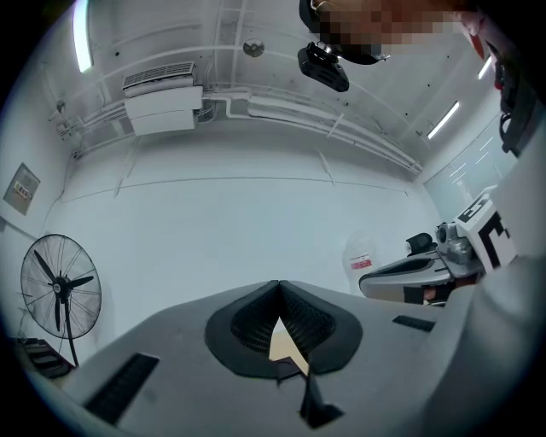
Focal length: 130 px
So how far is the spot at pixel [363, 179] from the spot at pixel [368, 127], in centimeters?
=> 143.1 cm
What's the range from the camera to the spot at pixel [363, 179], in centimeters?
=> 186.9 cm
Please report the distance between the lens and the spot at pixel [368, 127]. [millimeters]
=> 2085 mm
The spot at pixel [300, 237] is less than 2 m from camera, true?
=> yes
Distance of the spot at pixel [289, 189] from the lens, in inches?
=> 52.1 in
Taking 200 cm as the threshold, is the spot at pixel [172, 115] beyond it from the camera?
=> no
